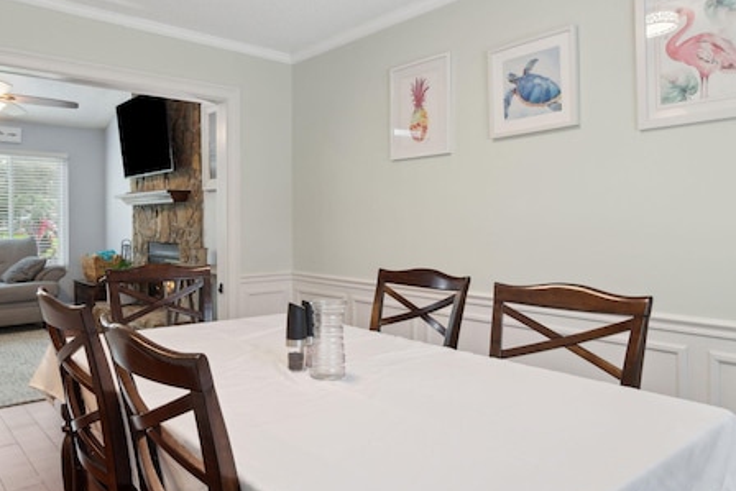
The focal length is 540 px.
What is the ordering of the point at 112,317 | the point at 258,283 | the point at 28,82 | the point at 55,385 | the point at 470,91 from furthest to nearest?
1. the point at 28,82
2. the point at 258,283
3. the point at 470,91
4. the point at 112,317
5. the point at 55,385

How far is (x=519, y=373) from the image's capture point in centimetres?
156

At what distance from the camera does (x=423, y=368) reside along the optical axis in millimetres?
1604

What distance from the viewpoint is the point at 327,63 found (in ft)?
12.0

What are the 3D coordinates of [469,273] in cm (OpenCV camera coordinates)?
(52, 14, 287)

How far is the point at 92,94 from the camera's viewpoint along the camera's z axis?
220 inches

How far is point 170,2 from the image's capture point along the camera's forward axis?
2.91 metres

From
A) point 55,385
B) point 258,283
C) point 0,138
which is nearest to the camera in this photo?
point 55,385

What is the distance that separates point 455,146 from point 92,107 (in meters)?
5.04

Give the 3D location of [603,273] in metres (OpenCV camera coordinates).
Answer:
(0.99, 0.12, 2.37)

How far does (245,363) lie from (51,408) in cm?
252

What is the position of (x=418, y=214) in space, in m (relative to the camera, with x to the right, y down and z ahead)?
(0.28, -0.18, 3.12)

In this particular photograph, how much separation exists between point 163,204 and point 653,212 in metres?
4.53

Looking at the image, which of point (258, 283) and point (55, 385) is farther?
point (258, 283)

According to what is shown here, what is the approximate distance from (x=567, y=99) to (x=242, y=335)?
5.69 feet

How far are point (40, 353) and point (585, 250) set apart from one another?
15.1 feet

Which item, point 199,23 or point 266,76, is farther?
point 266,76

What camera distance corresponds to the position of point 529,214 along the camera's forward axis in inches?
103

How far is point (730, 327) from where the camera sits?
80.3 inches

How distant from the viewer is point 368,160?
3410mm

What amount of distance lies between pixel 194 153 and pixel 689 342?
4110 mm

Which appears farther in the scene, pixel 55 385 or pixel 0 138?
pixel 0 138

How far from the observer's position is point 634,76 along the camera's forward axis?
7.36ft
